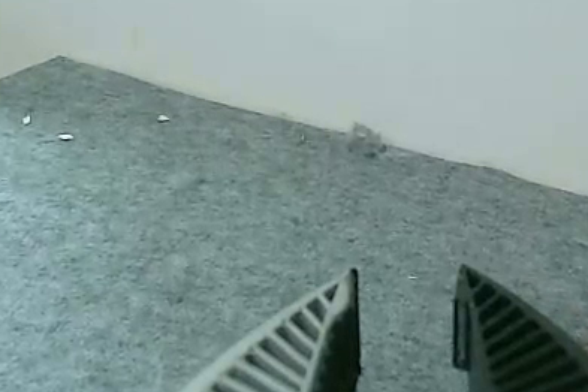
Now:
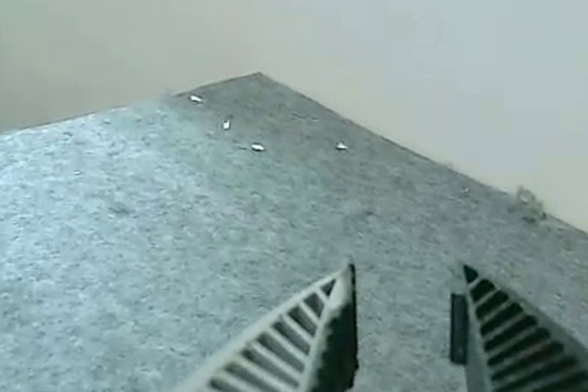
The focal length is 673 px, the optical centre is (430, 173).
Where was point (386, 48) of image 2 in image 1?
[189, 6]
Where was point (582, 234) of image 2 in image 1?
[425, 158]
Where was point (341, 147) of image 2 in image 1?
[163, 119]
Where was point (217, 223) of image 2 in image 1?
[27, 227]
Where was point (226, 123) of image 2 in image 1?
[26, 118]
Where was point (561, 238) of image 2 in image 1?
[404, 166]
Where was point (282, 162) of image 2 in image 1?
[96, 147]
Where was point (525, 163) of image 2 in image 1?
[357, 100]
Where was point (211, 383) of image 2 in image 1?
on the gripper
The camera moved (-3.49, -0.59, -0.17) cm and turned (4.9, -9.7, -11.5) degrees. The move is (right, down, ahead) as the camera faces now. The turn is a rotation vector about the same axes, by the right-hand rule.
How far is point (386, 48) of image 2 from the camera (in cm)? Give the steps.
Same point in image 1: (189, 6)
Lens distortion: small
Without the rotation = (189, 6) rotated by (-4.9, 9.7, 11.5) degrees = (344, 40)
Shift in x = 344 − 386 = -42 px
Pixels from centre = 344 − 430 = -86 px
Depth = (focal length × move right − pixels from centre × move ahead) ÷ shift = (673 × (-3.49) − (-86) × (-0.17)) ÷ (-42) = (-2348.77 − 14.62) ÷ (-42) = -2363.39 ÷ (-42) = 56.3 cm
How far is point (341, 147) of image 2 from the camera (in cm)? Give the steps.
Same point in image 1: (163, 119)
Lens distortion: small
Without the rotation = (163, 119) rotated by (-4.9, 9.7, 11.5) degrees = (298, 139)
Shift in x = 298 − 341 = -43 px
Pixels from centre = 298 − 430 = -132 px
Depth = (focal length × move right − pixels from centre × move ahead) ÷ shift = (673 × (-3.49) − (-132) × (-0.17)) ÷ (-43) = (-2348.77 − 22.44) ÷ (-43) = -2371.21 ÷ (-43) = 55.1 cm
